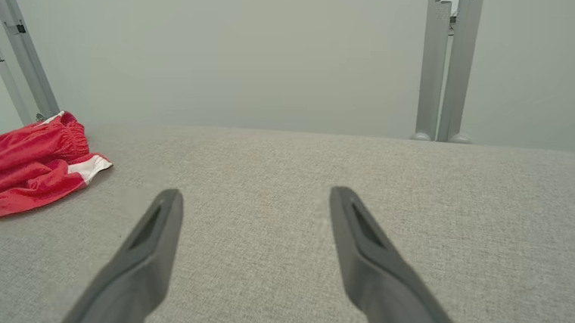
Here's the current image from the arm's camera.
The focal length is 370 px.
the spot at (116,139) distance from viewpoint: 50 cm
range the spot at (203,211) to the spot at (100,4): 72 cm
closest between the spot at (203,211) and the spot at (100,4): the spot at (203,211)
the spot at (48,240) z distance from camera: 31 cm
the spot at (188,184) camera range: 37 cm
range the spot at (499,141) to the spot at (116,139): 64 cm
